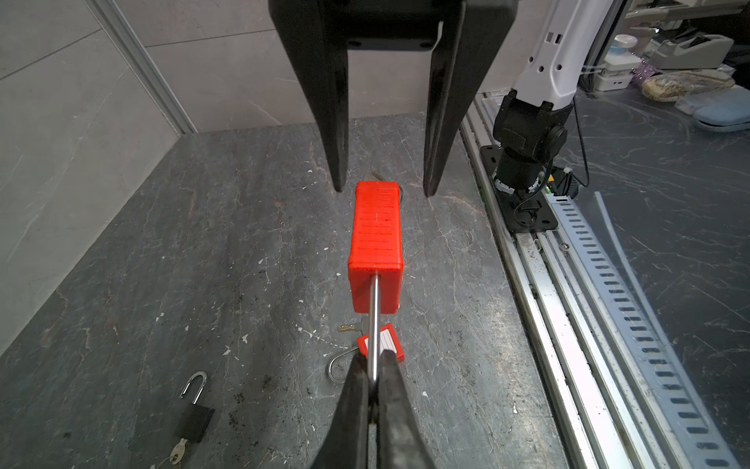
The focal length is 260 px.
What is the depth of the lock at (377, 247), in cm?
9.7
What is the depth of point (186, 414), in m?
0.29
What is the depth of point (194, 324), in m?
0.36
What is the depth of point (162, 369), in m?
0.33
